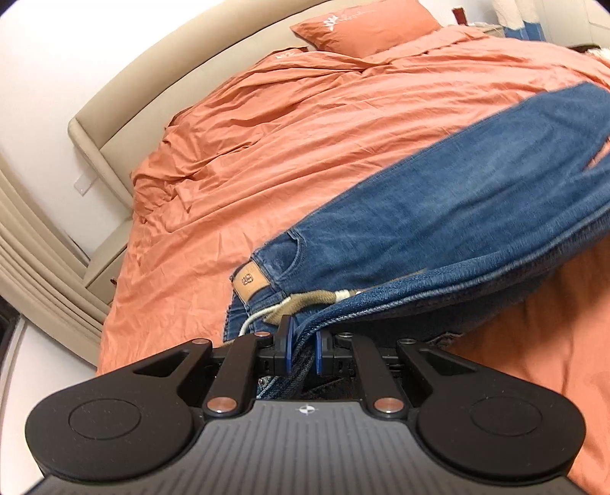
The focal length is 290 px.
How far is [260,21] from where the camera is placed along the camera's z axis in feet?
3.32

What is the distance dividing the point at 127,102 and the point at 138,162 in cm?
31.6

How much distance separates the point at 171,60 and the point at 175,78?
9.5 centimetres

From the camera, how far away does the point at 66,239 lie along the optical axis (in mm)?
1209

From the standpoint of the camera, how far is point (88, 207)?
4.174ft

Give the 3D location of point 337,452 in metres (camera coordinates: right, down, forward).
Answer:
(0.006, 0.039, 0.047)

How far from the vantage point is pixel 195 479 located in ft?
0.12

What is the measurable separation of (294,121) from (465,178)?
61.4 centimetres

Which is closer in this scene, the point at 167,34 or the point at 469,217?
the point at 469,217

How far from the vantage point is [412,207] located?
38.7cm

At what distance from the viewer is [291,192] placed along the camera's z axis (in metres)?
0.54

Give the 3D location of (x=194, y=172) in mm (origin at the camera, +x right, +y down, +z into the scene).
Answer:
(-384, -287, 897)

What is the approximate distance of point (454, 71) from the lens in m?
0.64

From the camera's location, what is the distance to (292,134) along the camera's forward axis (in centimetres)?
74.7

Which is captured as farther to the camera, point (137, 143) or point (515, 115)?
point (137, 143)

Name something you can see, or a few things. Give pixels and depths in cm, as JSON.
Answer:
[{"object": "orange pillow", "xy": [365, 27], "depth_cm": 95.0}, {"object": "beige headboard", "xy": [126, 95], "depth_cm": 99.3}, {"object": "orange bedsheet", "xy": [266, 133], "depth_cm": 88.3}]

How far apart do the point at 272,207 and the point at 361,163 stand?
188 millimetres
